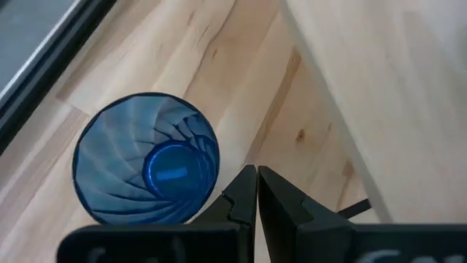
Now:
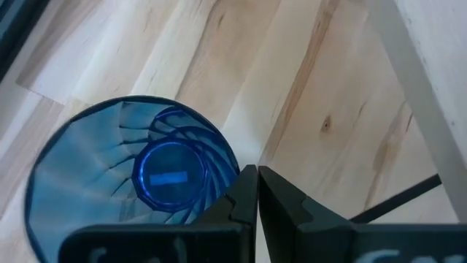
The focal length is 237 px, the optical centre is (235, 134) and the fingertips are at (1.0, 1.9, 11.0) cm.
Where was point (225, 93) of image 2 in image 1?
[216, 110]
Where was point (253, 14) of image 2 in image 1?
[240, 50]
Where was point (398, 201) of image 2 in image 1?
[361, 207]
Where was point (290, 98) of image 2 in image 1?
[269, 115]
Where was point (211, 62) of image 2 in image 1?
[206, 86]
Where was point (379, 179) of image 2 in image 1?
[349, 184]
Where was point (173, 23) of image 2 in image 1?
[177, 55]
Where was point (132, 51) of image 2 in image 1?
[144, 75]
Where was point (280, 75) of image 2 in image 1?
[261, 97]
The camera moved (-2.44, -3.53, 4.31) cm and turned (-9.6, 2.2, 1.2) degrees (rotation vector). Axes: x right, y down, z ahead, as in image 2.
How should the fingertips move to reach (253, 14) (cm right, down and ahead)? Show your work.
Same point in image 1: (240, 50)
Lens distortion: small
With the camera's turn undone = (240, 50) rotated by (9.6, -2.2, -1.2) degrees = (229, 2)
Parallax in x = 229 − 253 = -24 px
Pixels from centre = 229 − 235 = -6 px
Depth = (focal length × move right − pixels from centre × move ahead) ÷ parallax = (237 × (-2.44) − (-6) × 4.31) ÷ (-24) = (-578.28 − (-25.86)) ÷ (-24) = -552.42 ÷ (-24) = 23.0 cm
Right of the camera = (x − centre x) × depth ÷ focal length = (253 − 235) × 23.0 ÷ 237 = 1.7 cm
Down from the camera = (y − centre y) × depth ÷ focal length = (14 − 134) × 23.0 ÷ 237 = -11.6 cm
From the fingertips = (right, down, depth) − fingertips = (1.7, -11.6, 23.0) − (1.0, 1.9, 11.0) = (0.7, -13.5, 12.0) cm
Would closing now pinch that exact spot? no
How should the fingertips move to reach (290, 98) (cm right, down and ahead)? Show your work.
Same point in image 1: (269, 115)
Lens distortion: small
With the camera's turn undone = (269, 115) rotated by (9.6, -2.2, -1.2) degrees = (260, 74)
Parallax in x = 260 − 290 = -30 px
Pixels from centre = 260 − 235 = 25 px
Depth = (focal length × move right − pixels from centre × move ahead) ÷ parallax = (237 × (-2.44) − 25 × 4.31) ÷ (-30) = (-578.28 − 107.75) ÷ (-30) = -686.03 ÷ (-30) = 22.9 cm
Right of the camera = (x − centre x) × depth ÷ focal length = (290 − 235) × 22.9 ÷ 237 = 5.3 cm
Down from the camera = (y − centre y) × depth ÷ focal length = (98 − 134) × 22.9 ÷ 237 = -3.5 cm
From the fingertips = (right, down, depth) − fingertips = (5.3, -3.5, 22.9) − (1.0, 1.9, 11.0) = (4.3, -5.4, 11.9) cm
Would closing now pinch that exact spot? no
